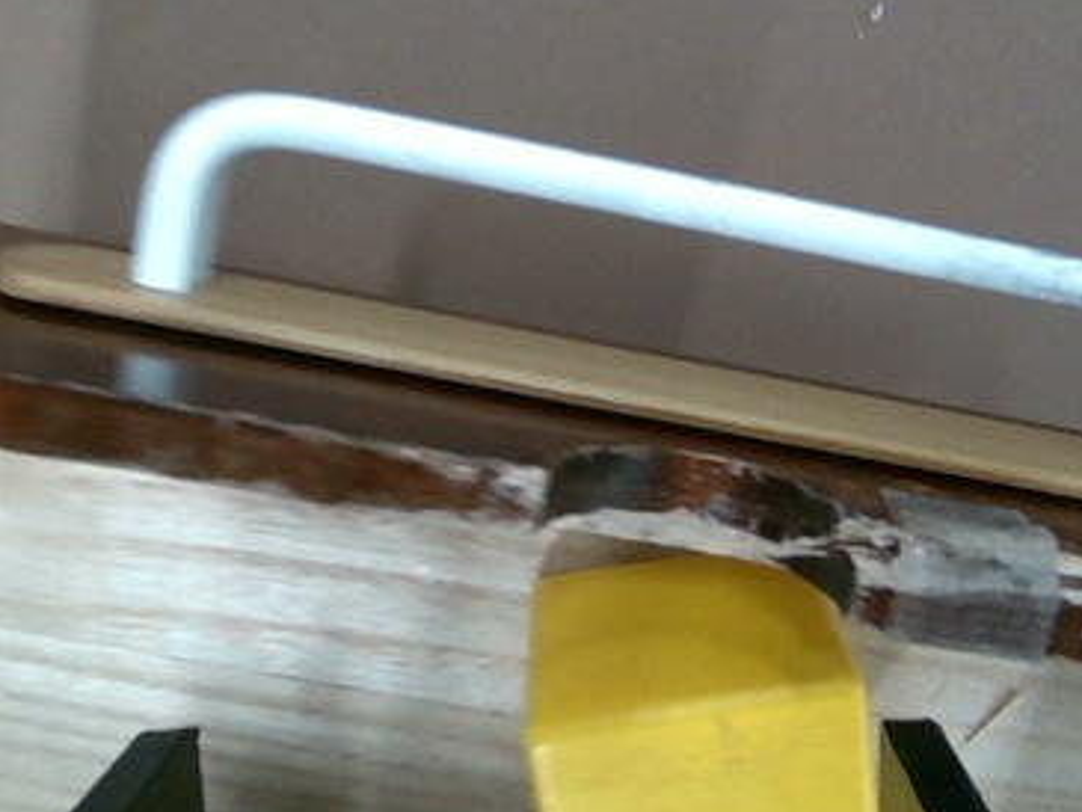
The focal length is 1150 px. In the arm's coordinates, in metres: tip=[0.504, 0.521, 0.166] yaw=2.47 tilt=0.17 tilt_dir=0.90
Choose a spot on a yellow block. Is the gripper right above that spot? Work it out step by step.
Yellow block: pixel (704, 771)
Spot straight below the gripper: (545, 745)
Error right in the picture: about 0.022 m
Error up in the picture: about 0.005 m (measured parallel to the ground, though from here the point appears below the landing spot)
Picture right, in the arm's axes = (cos(yaw), sin(yaw)) = (cos(2.47), sin(2.47)) = (-0.783, 0.622)
Picture up, in the arm's axes = (-sin(yaw), cos(yaw)) = (-0.622, -0.783)
Move = error right * picture right + error up * picture up = 0.022 * (-0.783, 0.622) + 0.005 * (-0.622, -0.783) = (-0.020, 0.010) m
New position = tip + move = (0.504, 0.521) + (-0.020, 0.010) = (0.484, 0.531) m
Length of the move = sqrt((-0.020)^2 + 0.010^2) = 0.022 m
Lined up (within 0.02 m)? 0.022 >= 0.02, so no
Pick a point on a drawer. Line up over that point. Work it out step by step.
Drawer: pixel (114, 594)
Spot straight below the gripper: (545, 745)
Error right in the picture: about -0.078 m
Error up in the picture: about 0.002 m
Picture right, in the arm's axes = (cos(yaw), sin(yaw)) = (cos(2.47), sin(2.47)) = (-0.783, 0.622)
Picture up, in the arm's axes = (-sin(yaw), cos(yaw)) = (-0.622, -0.783)
Move = error right * picture right + error up * picture up = -0.078 * (-0.783, 0.622) + 0.002 * (-0.622, -0.783) = (0.060, -0.050) m
New position = tip + move = (0.504, 0.521) + (0.060, -0.050) = (0.564, 0.471) m
Length of the move = sqrt(0.060^2 + (-0.050)^2) = 0.078 m
Already lined up (within 0.02 m)? 0.078 >= 0.02, so no
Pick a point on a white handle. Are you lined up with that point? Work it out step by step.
White handle: pixel (674, 191)
Spot straight below the gripper: (545, 745)
Error right in the picture: about 0.020 m
Error up in the picture: about 0.076 m
Picture right, in the arm's axes = (cos(yaw), sin(yaw)) = (cos(2.47), sin(2.47)) = (-0.783, 0.622)
Picture up, in the arm's axes = (-sin(yaw), cos(yaw)) = (-0.622, -0.783)
Move = error right * picture right + error up * picture up = 0.020 * (-0.783, 0.622) + 0.076 * (-0.622, -0.783) = (-0.063, -0.047) m
New position = tip + move = (0.504, 0.521) + (-0.063, -0.047) = (0.441, 0.474) m
Length of the move = sqrt((-0.063)^2 + (-0.047)^2) = 0.079 m
Lined up (within 0.02 m)? 0.079 >= 0.02, so no
